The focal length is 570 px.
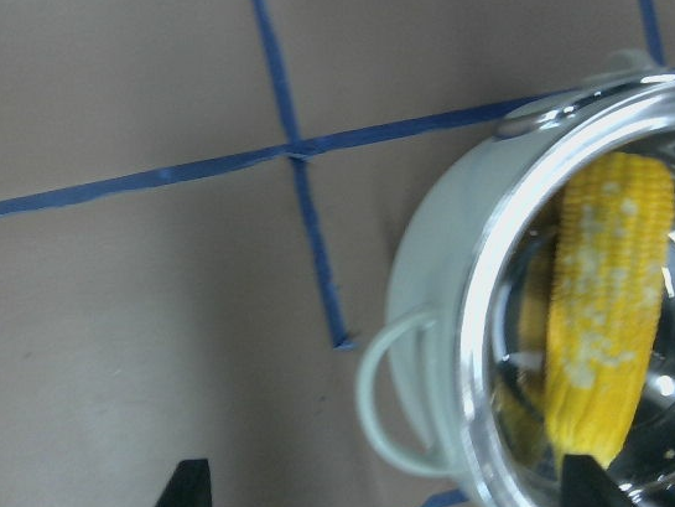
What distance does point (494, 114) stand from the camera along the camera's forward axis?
14.29 inches

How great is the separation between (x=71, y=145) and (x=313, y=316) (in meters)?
0.175

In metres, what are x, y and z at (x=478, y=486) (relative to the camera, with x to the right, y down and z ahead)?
(0.057, 0.094, 0.230)

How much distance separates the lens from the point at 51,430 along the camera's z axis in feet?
1.119

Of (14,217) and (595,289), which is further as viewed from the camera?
(14,217)

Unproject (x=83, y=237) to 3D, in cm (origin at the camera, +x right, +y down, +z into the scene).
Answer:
(-15.0, -0.9, 33.8)

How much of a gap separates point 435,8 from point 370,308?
18.9 cm

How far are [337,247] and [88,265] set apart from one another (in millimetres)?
148

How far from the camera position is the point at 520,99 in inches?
14.36

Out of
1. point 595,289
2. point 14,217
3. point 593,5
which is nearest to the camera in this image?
point 595,289

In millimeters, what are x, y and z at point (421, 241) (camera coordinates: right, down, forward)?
(47, -7, 318)

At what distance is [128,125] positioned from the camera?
339mm

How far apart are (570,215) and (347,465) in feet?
0.663

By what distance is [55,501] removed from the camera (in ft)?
1.125

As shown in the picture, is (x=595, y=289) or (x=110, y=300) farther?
(x=110, y=300)

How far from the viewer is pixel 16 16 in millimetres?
329

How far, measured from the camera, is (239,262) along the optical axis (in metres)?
0.349

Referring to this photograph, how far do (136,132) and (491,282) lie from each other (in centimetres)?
22.6

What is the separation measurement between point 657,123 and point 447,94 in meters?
0.142

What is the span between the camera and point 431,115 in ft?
1.176

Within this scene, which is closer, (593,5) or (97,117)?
(97,117)

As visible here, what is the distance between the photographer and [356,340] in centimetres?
35.9

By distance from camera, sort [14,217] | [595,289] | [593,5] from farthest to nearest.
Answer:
1. [593,5]
2. [14,217]
3. [595,289]
